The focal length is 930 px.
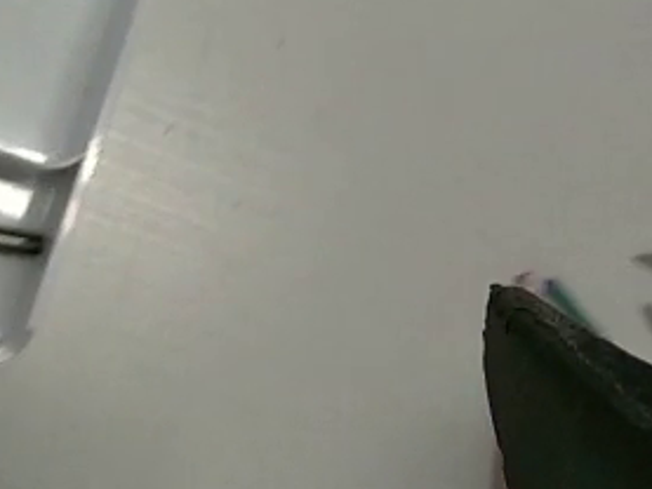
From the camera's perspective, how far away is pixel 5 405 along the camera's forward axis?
34.1cm

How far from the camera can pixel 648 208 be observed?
0.495m

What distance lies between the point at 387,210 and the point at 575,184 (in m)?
0.111

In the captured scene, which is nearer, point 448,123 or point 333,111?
point 333,111

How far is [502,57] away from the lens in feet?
1.483

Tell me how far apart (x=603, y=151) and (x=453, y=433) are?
0.165 m

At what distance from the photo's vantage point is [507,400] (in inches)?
5.48

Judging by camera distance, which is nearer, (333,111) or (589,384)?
(589,384)

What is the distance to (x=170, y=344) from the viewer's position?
0.371 meters

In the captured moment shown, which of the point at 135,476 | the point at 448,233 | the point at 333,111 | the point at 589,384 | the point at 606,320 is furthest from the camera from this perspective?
the point at 606,320

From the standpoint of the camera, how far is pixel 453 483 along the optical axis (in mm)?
435

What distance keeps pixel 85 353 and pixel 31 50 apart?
0.119m

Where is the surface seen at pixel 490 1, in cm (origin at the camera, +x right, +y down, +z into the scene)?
(7.9, -11.8, 44.9)

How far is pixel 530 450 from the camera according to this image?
12.7cm

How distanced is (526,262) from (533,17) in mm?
121

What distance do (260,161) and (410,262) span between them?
0.086 metres

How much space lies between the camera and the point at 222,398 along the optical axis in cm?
38.2

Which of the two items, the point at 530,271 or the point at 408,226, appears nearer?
the point at 408,226

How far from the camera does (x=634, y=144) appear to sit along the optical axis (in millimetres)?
491

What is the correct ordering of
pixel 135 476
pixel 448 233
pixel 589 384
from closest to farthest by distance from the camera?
pixel 589 384 → pixel 135 476 → pixel 448 233

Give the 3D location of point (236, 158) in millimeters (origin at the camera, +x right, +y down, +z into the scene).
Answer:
(-38, -36, 386)

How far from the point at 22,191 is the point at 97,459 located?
0.108 m

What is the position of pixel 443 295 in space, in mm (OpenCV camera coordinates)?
(54, 23, 433)
